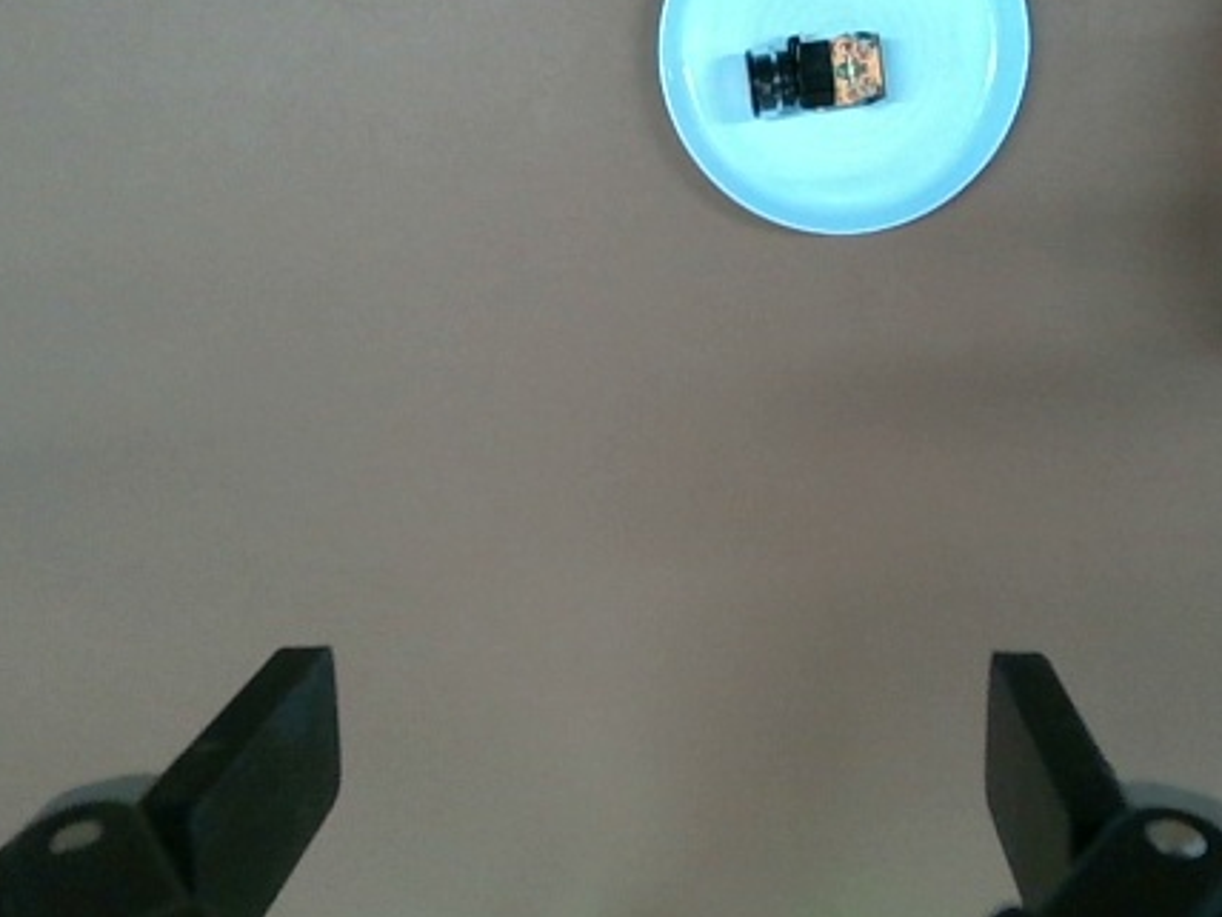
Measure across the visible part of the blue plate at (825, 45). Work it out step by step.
True span ≈ 18.7 cm
Edges: (660, 45), (1029, 45)
Span in pixels = 1029 − 660 = 369 px
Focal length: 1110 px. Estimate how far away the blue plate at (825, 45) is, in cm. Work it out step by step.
Depth = focal length × true span / span in pixels = 1110 × 18.7 / 369 = 56.3 cm
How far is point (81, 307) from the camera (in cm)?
59.8
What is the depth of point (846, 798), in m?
0.652
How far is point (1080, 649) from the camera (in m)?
0.635
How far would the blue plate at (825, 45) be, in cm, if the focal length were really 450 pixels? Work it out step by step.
Depth = focal length × true span / span in pixels = 450 × 18.7 / 369 = 22.8 cm
